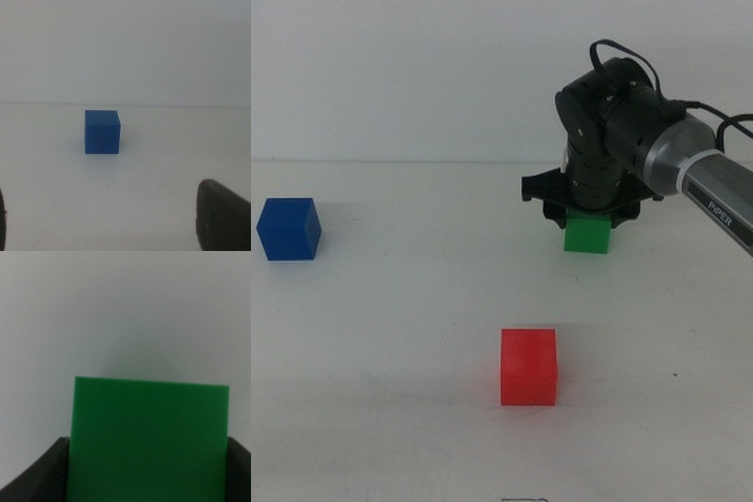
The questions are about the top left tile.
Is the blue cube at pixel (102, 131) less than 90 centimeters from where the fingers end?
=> Yes.
